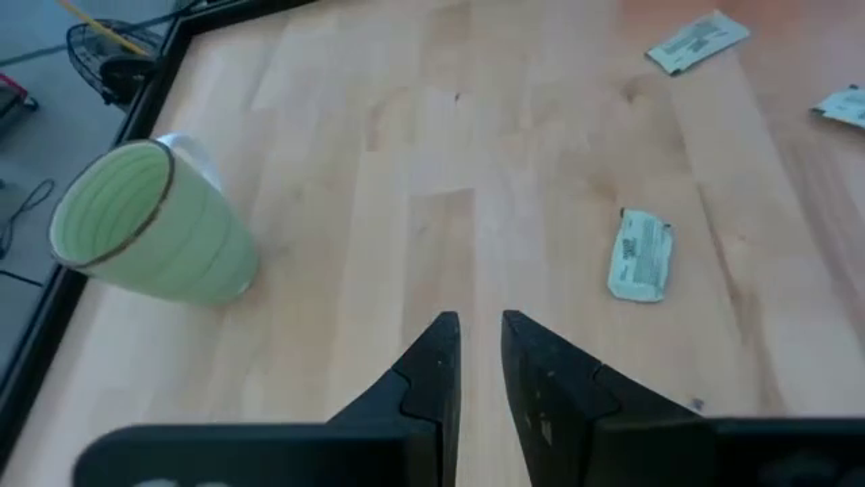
For the fingertips to be even with the green mug at (149,230), the arm must advance 128 mm.
Relative to the jaws, the side-to-side position of the green mug at (149,230) is 167 mm left.
